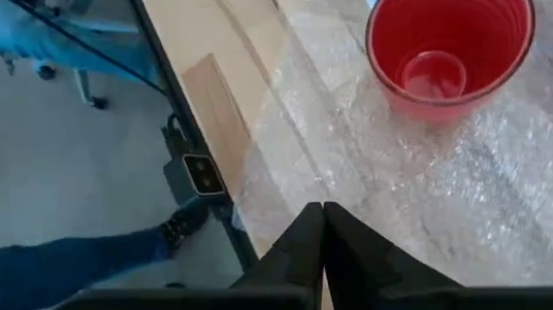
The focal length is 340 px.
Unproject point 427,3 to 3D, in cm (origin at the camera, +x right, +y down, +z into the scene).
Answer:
(10.2, -10.2, 22.1)

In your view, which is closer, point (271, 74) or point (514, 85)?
point (514, 85)

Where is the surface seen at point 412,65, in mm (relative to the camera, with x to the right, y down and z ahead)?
(118, -77, 285)

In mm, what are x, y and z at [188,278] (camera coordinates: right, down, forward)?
(-314, 444, 1206)

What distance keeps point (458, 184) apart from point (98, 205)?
1.427m

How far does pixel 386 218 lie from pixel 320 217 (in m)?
0.215

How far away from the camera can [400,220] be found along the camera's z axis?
0.915 feet

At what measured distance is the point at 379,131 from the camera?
293 mm

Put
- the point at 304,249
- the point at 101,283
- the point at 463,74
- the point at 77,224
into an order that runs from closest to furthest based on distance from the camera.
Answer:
the point at 304,249 < the point at 463,74 < the point at 101,283 < the point at 77,224

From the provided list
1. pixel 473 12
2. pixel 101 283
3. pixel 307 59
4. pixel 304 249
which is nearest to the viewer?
pixel 304 249

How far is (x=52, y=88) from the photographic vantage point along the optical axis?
155.7 centimetres

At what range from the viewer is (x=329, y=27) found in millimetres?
320

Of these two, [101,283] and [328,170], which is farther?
[101,283]

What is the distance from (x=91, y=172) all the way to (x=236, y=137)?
1.294 m

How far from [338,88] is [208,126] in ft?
0.465

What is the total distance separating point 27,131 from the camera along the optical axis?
1592 millimetres

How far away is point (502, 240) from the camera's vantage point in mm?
249

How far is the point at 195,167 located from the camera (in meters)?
0.314

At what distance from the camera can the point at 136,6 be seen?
415mm

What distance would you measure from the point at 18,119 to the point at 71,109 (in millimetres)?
345

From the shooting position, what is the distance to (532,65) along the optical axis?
253 millimetres

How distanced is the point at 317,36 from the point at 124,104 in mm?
1248

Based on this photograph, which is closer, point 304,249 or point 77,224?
point 304,249
